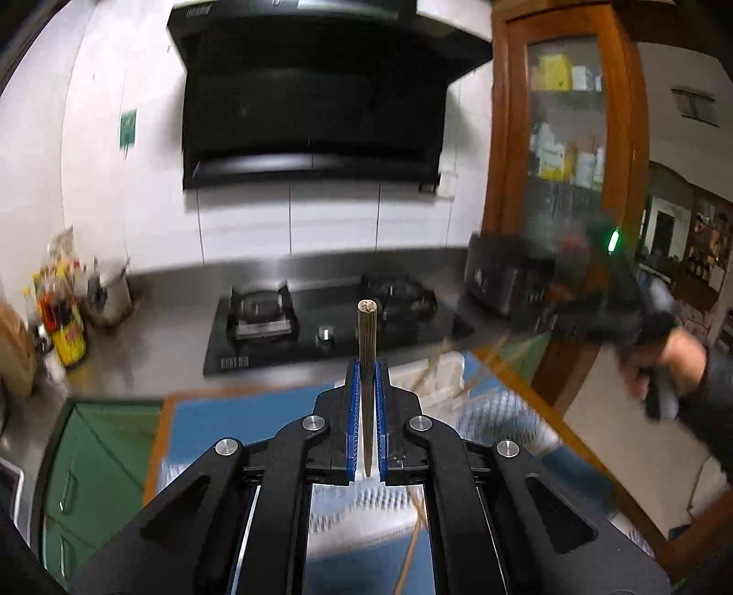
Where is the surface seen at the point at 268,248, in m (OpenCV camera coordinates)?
(-0.361, -0.171, 0.956)

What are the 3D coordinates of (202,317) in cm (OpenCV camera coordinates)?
(-52.3, 6.7, 77.5)

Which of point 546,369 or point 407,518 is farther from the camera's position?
point 546,369

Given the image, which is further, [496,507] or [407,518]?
[407,518]

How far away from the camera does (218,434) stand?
0.399 metres

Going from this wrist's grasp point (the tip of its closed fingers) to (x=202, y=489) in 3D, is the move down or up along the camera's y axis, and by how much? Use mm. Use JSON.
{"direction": "down", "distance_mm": 17}

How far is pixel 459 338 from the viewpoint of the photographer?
2.483ft

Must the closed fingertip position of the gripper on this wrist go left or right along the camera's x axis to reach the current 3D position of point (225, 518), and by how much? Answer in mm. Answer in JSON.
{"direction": "left", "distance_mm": 34}

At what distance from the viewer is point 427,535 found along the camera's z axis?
26.6 cm

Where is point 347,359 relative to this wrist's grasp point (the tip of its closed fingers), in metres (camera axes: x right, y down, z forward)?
(-0.053, 0.115, 0.528)

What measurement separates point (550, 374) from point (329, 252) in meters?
0.986

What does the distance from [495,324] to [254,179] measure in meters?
0.890

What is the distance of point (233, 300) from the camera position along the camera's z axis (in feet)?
2.511

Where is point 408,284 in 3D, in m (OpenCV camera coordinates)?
(0.134, -0.038, 0.956)

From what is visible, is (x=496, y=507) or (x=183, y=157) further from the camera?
(x=183, y=157)

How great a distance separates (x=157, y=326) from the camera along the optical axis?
0.703 meters

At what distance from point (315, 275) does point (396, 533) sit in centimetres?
88.3

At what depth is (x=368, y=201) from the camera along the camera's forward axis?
1.007 m

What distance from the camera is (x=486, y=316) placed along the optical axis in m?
0.879

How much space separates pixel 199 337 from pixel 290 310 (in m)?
0.279

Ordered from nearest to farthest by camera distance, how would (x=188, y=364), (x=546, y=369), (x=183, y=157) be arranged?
1. (x=188, y=364)
2. (x=183, y=157)
3. (x=546, y=369)

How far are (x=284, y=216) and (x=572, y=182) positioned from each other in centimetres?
106.9

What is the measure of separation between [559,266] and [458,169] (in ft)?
1.882

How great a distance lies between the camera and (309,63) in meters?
0.631

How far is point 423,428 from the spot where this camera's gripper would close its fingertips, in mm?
57

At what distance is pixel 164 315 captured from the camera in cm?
75.9

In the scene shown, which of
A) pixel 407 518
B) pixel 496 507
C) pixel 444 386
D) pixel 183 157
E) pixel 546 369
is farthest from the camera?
pixel 546 369
